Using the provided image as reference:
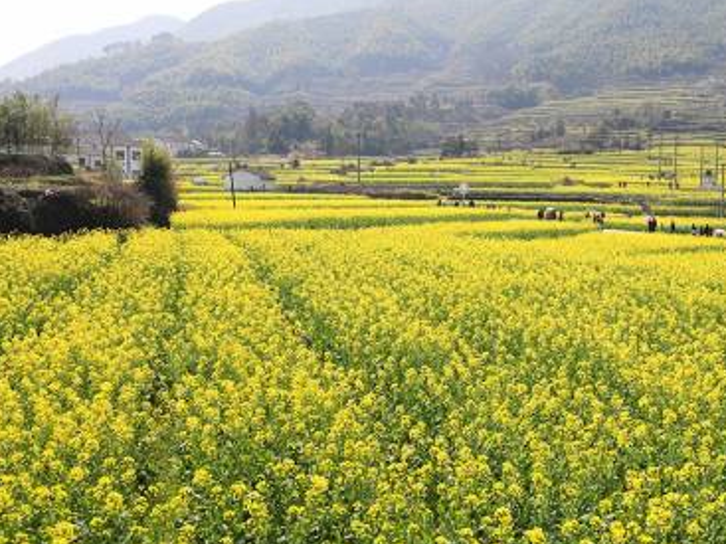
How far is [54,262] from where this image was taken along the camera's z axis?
30215 millimetres

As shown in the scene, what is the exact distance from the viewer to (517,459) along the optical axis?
11.7 metres

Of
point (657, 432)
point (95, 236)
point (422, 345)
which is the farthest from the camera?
point (95, 236)

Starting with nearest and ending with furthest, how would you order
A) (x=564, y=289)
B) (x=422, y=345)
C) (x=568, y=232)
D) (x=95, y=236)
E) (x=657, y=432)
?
(x=657, y=432), (x=422, y=345), (x=564, y=289), (x=95, y=236), (x=568, y=232)

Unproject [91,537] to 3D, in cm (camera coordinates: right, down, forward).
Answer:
(-284, 281, 992)

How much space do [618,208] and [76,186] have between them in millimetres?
40250

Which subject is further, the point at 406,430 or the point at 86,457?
the point at 406,430

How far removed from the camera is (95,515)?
33.5ft

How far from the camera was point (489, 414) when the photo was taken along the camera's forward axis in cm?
1366

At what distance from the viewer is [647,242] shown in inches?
1624

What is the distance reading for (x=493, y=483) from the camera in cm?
1036

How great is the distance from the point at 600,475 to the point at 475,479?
164cm

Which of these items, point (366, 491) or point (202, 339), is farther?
point (202, 339)

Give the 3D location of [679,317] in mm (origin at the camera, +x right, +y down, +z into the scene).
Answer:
(8503, 1228, 23344)

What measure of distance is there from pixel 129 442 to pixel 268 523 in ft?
11.8

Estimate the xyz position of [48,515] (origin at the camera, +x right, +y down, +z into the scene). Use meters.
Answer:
(-3.31, 2.59, 10.01)

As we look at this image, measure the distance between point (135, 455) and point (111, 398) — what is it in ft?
10.5

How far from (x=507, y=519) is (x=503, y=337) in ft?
36.3

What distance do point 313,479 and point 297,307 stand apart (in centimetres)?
1485

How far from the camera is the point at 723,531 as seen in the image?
359 inches

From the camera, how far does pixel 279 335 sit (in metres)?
19.0

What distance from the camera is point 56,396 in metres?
15.0

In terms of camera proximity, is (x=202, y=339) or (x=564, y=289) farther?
(x=564, y=289)
